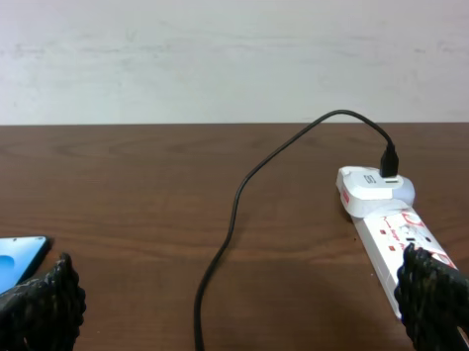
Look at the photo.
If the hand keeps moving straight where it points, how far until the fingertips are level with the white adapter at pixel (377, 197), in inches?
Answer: 8.2 in
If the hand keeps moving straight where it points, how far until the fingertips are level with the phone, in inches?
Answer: 7.0 in
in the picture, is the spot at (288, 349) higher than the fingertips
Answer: No
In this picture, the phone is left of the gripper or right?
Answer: Left
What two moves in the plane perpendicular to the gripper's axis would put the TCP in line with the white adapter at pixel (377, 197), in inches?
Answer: Right 5.6 in; down 3.3 in
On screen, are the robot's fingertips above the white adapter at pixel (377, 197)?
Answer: No
